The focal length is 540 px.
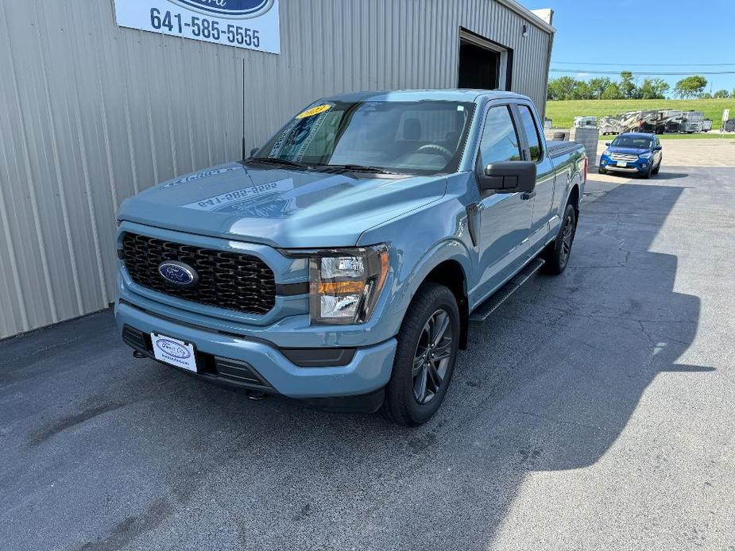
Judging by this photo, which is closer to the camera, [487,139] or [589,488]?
[589,488]

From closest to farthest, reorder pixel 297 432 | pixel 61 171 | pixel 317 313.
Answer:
1. pixel 317 313
2. pixel 297 432
3. pixel 61 171

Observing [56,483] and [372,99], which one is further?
[372,99]

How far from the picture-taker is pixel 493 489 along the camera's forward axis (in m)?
2.70

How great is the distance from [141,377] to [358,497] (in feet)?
6.54

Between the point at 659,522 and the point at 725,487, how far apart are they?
521 millimetres

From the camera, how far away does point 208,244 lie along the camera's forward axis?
262 cm

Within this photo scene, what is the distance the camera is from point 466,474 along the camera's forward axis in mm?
2811

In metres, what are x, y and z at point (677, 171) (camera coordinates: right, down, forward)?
(12.02, -4.02, 21.06)

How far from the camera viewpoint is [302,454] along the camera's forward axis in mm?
2979

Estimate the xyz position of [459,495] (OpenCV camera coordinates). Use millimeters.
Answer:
(451, 1074, 2654)

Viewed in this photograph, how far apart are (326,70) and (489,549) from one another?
6716mm

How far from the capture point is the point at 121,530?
2.42 meters

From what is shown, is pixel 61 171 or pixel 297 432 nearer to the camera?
pixel 297 432

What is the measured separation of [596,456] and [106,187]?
4.60 meters

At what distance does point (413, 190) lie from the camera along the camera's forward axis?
10.2 feet

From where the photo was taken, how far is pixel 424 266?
2848 millimetres

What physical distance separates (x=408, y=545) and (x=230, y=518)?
82 cm

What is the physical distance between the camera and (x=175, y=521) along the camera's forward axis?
2.48m

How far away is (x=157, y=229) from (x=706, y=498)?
304 centimetres

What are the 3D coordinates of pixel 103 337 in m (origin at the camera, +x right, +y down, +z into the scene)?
(-2.23, 0.53, 4.59)

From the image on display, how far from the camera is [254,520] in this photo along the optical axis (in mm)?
2488

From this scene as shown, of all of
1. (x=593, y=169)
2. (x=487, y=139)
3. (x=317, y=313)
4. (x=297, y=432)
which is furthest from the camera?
(x=593, y=169)
